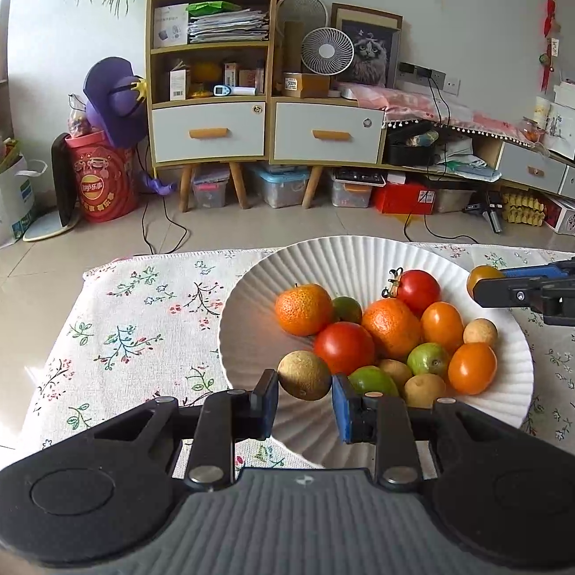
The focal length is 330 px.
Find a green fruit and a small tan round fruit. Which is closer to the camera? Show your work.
Green fruit: at (428, 358), depth ~ 18.6 cm
Small tan round fruit: at (305, 376), depth ~ 15.0 cm
Compare the depths: 15.0 < 18.6
Answer: small tan round fruit
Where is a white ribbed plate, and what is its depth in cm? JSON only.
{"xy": [352, 266], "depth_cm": 26.9}
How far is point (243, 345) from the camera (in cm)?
19.0
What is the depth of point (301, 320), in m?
0.197
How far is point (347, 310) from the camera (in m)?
0.222
